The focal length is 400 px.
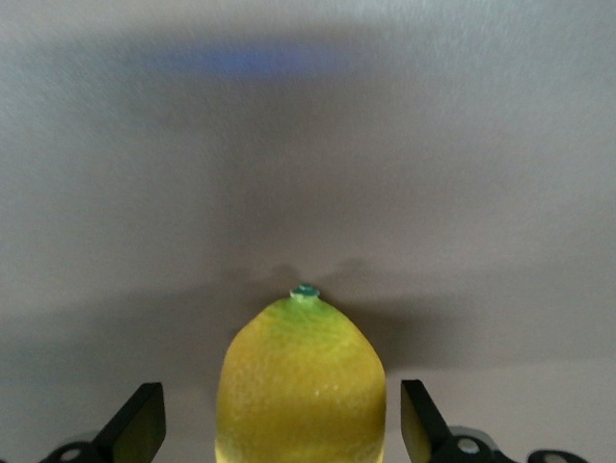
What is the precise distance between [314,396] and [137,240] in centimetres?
8.6

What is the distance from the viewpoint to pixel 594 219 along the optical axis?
0.134m

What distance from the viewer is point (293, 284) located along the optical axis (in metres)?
0.153

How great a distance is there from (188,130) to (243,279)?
0.057m

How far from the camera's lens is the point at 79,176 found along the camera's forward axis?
0.141 meters

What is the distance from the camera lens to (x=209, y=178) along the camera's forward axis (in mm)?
138

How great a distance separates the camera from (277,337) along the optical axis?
0.132m

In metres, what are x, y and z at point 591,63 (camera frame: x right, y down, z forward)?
(0.082, -0.048, 0.116)

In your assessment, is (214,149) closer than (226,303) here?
Yes

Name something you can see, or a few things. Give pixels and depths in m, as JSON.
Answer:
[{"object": "lemon", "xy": [302, 395], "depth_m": 0.120}]

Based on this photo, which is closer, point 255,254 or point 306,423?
point 306,423

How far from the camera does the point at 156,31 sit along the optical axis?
4.77 inches

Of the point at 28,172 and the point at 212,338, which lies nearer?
the point at 28,172

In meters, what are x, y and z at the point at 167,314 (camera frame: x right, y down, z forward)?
(-0.057, 0.034, 0.163)

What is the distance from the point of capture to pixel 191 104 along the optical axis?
0.423ft

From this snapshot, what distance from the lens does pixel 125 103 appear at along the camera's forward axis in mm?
130

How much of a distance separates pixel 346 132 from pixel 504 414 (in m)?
0.140

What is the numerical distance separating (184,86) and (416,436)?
0.133 meters
